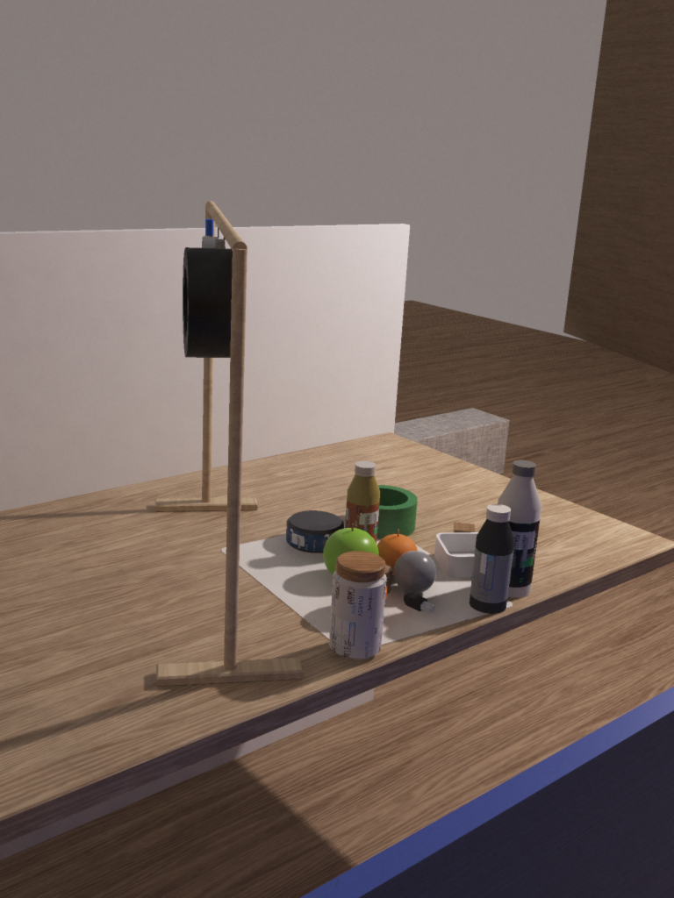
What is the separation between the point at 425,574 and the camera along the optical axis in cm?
125.5

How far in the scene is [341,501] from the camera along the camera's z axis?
1.59 meters

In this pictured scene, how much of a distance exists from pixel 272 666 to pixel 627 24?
18.819 feet

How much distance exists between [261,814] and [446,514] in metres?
0.70

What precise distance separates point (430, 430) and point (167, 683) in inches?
97.98

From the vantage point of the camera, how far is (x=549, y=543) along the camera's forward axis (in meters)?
1.47

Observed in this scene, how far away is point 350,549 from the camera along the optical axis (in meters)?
1.27

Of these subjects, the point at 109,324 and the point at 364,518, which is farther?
the point at 109,324

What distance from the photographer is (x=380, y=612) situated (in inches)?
43.42

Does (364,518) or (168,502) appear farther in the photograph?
(168,502)

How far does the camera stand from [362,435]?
6.334 feet

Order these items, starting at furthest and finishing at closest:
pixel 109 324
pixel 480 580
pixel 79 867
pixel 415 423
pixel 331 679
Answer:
pixel 415 423 → pixel 79 867 → pixel 109 324 → pixel 480 580 → pixel 331 679

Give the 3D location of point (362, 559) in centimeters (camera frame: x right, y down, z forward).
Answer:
(3.0, 12.6, 110.5)

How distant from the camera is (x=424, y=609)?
48.42 inches

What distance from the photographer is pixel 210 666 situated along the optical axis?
1062mm

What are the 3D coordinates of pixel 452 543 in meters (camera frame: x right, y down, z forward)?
(0.169, 0.138, 1.410)

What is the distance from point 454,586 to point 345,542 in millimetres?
165
